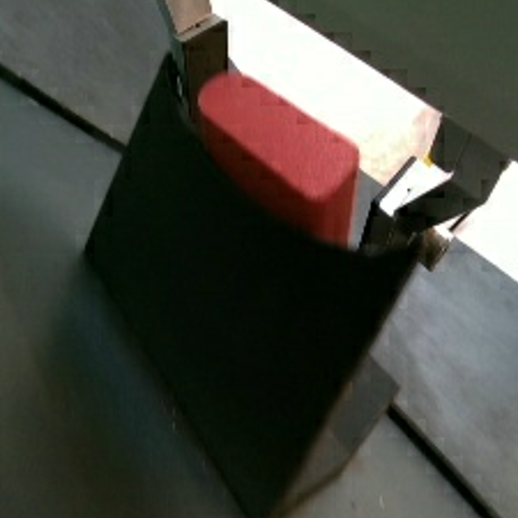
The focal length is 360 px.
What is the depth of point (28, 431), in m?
0.08
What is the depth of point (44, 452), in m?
0.08
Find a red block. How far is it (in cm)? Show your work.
Location: (298, 169)
Edge pixels: (198, 104), (351, 202)
Size in pixels = √((351 − 198)² + (202 − 104)²) = 182 px
Actual size ≈ 6.0 cm
Depth = focal length × actual size / size in pixels = 360 × 6.0 / 182 = 11.9 cm
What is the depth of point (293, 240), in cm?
10.8
